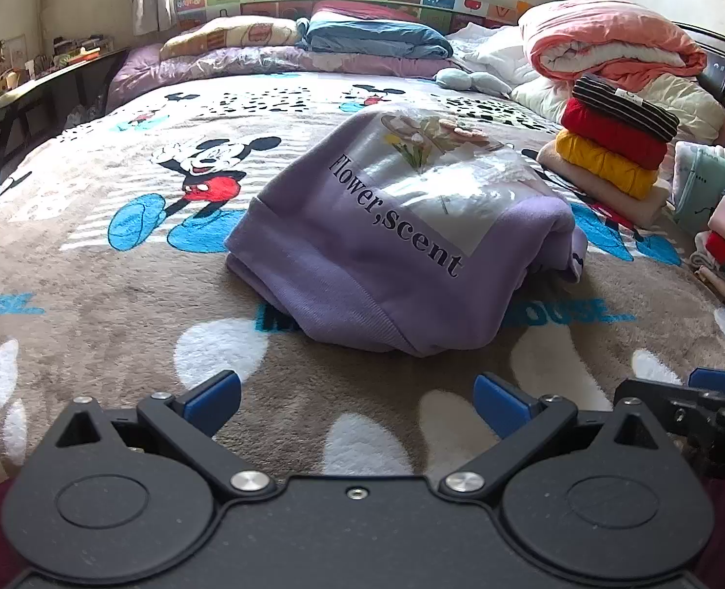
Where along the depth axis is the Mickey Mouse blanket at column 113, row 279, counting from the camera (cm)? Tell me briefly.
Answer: I'd say 30.0cm.
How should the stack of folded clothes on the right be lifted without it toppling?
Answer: Support it from underneath
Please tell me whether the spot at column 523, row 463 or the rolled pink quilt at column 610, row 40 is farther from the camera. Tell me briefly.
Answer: The rolled pink quilt at column 610, row 40, it's more distant.
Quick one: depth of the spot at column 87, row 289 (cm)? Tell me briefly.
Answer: Close to 28.7cm.
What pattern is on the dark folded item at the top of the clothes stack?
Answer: Stripes
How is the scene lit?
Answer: It is lit by soft daylight, with a bright shine on the glossy print of the purple garment.
